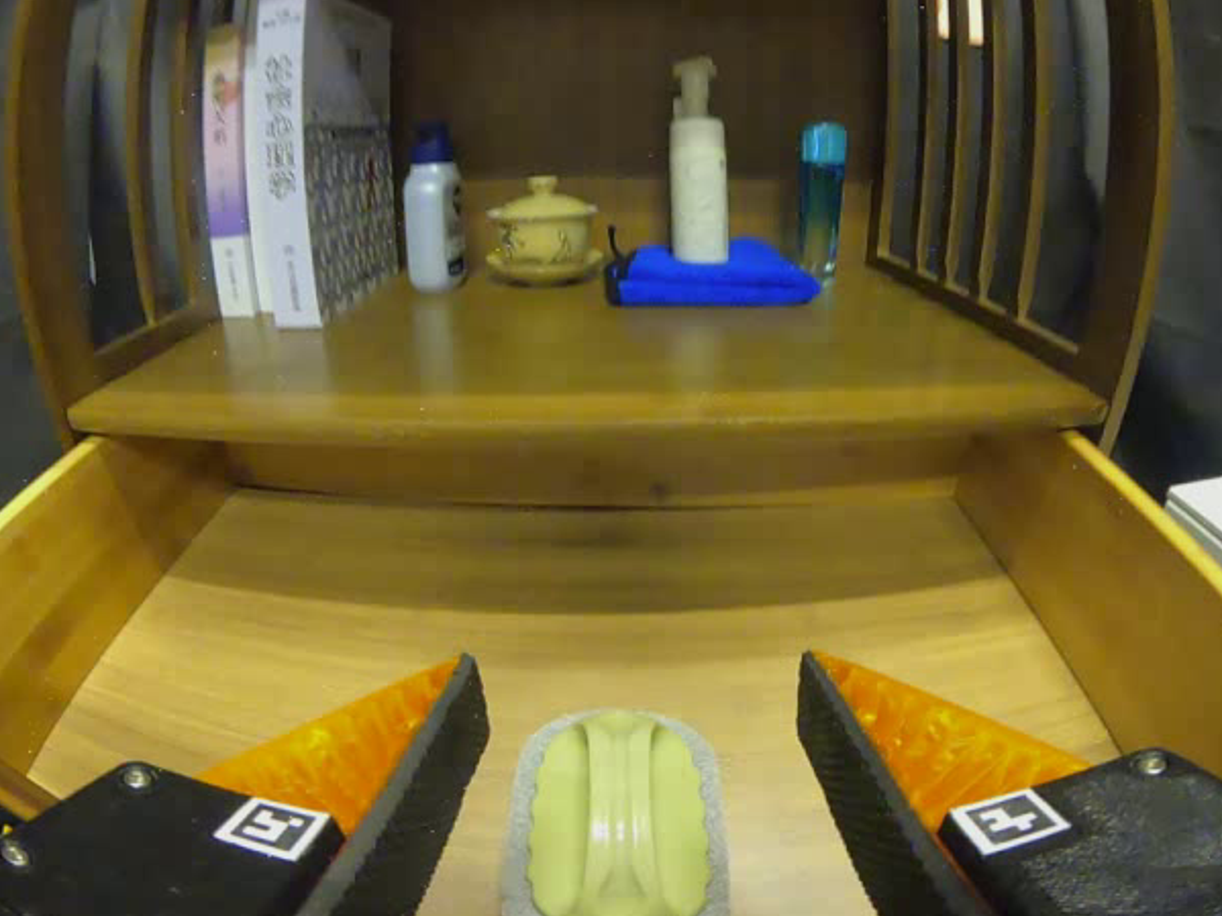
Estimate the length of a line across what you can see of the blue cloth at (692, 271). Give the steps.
Real size ≈ 12.1 cm
Edge pixels: (621, 271), (802, 271)
Apparent size = 802 - 621 = 181 px
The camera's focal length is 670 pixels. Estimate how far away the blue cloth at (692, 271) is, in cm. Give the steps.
Depth = focal length * real size / apparent size = 670 * 12.1 / 181 = 44.8 cm
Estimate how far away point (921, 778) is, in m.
0.085
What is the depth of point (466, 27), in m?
0.483
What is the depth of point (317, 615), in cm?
29.3
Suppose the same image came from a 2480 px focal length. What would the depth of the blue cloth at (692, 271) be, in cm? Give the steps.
Depth = focal length * real size / apparent size = 2480 * 12.1 / 181 = 165.8 cm
